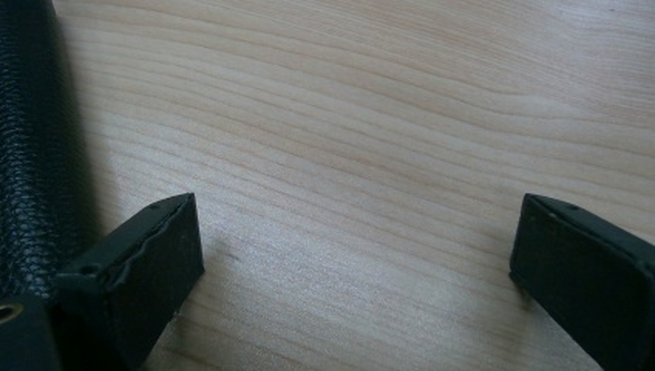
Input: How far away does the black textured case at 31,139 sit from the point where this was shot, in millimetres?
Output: Its depth is about 96 millimetres.
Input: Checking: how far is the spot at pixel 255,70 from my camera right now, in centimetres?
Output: 13.2 centimetres from the camera.
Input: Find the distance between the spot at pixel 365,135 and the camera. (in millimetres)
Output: Estimated at 117 millimetres.
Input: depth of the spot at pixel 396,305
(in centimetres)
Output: I'd estimate 9.2 centimetres.
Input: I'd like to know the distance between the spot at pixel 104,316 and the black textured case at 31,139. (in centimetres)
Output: About 7.4 centimetres.
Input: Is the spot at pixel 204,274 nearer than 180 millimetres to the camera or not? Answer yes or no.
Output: yes
